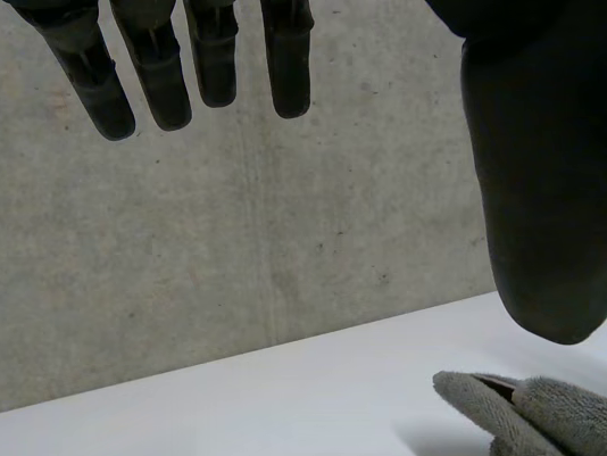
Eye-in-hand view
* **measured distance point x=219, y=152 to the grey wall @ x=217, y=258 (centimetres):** 16.1
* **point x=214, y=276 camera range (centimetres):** 68.8
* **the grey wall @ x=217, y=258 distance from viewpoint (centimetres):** 68.7
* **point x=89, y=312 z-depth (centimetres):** 63.3
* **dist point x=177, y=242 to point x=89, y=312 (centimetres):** 15.9
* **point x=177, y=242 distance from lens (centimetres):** 66.2
